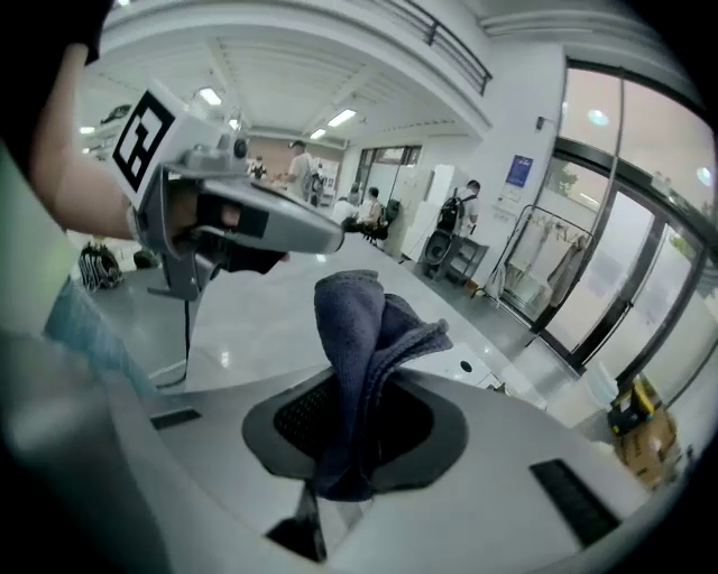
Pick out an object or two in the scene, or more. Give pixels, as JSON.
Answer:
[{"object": "cloth", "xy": [360, 338]}]

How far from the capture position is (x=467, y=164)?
7.176 ft

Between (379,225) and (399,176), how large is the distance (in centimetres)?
113.1

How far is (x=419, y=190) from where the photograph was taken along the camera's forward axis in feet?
8.744

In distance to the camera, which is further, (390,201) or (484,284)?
(390,201)

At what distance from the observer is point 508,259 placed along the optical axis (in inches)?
81.34

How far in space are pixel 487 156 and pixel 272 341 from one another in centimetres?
333.9

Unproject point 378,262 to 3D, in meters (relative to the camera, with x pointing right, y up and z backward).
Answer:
(0.081, 0.078, -0.689)

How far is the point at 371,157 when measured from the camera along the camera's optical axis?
15.329 ft

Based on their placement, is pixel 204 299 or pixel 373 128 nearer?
pixel 204 299

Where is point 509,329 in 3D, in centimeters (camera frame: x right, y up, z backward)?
(196.3, -61.4, -174.2)

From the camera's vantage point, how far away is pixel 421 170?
2.570 meters

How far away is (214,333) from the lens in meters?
0.260

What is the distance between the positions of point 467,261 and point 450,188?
3.789 feet

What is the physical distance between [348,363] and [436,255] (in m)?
2.287

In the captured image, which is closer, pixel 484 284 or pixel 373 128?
pixel 484 284

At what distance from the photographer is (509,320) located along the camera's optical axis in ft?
6.267

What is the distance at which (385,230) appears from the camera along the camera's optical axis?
3209 millimetres
